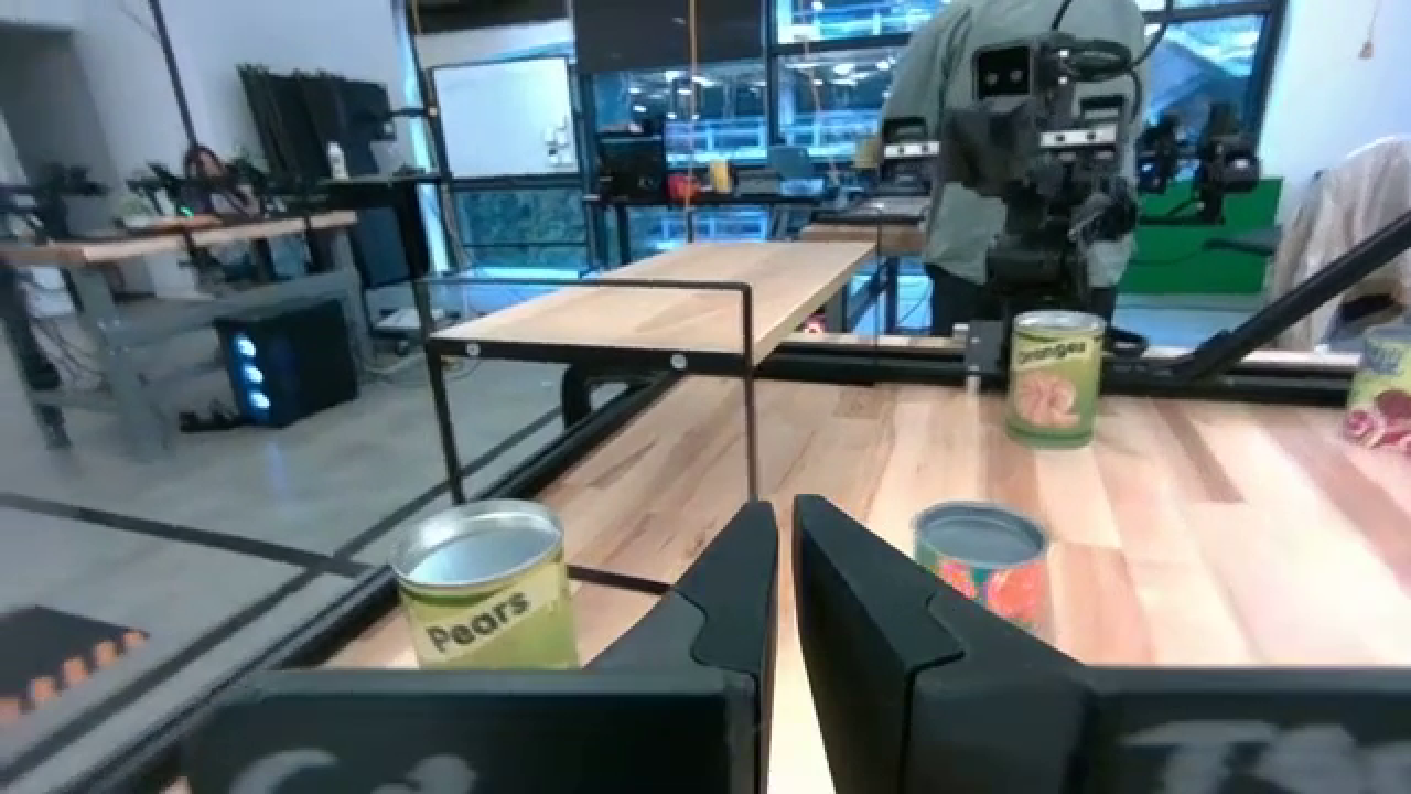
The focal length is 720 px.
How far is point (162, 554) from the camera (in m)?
2.13
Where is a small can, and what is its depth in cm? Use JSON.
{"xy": [477, 559], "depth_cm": 29.0}
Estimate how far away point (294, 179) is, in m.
3.42
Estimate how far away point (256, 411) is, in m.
2.99
